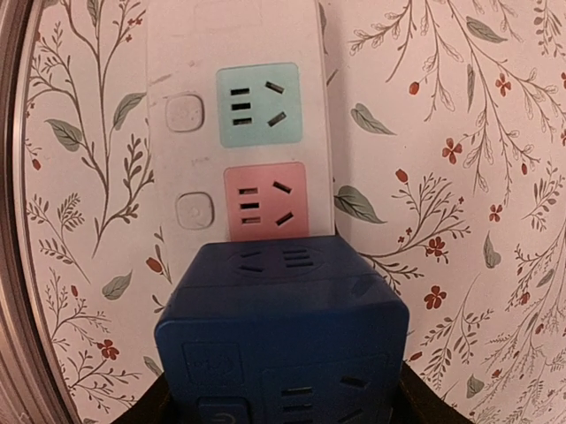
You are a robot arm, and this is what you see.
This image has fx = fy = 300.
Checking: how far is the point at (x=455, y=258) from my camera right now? 168 mm
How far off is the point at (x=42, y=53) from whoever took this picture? 131 mm
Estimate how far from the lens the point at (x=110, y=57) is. 136 mm
